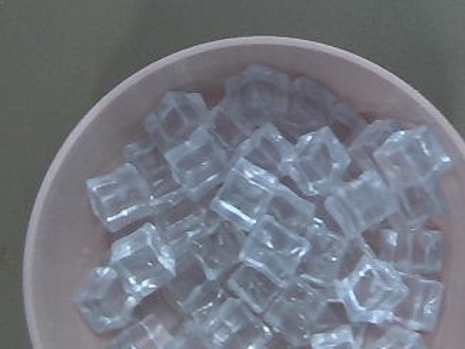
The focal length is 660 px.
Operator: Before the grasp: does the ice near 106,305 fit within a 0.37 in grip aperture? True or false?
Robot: false
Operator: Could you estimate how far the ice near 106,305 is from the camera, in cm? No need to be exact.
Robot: 31
